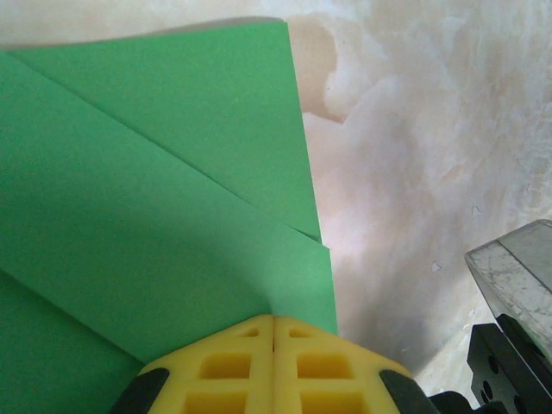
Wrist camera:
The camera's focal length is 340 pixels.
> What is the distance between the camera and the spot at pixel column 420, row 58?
5.0 in.
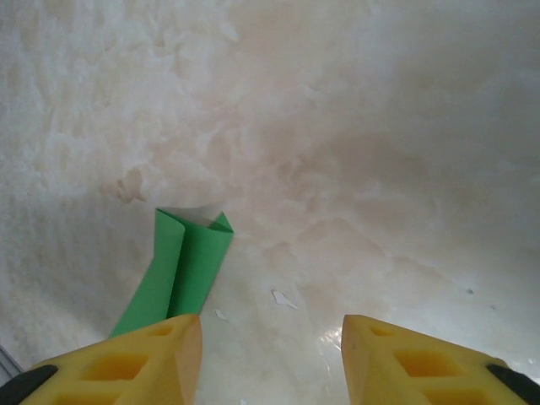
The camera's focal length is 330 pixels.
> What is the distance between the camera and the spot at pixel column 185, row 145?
8.5 in.
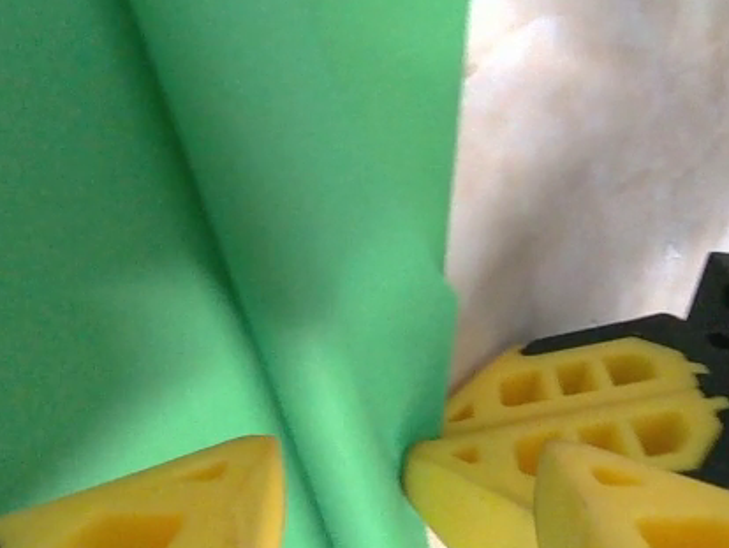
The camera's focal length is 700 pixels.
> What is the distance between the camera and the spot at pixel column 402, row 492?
5.9 in.
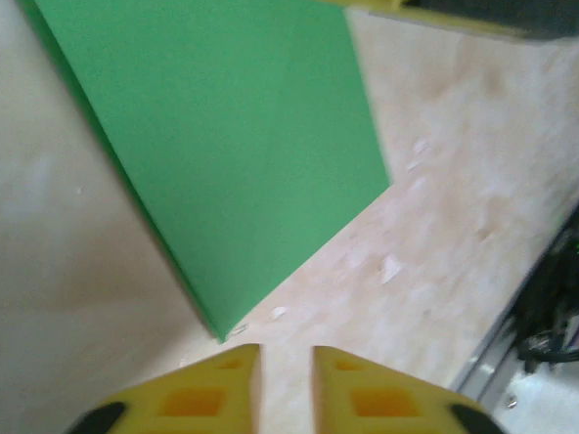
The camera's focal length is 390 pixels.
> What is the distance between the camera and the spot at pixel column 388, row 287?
6.7 in.
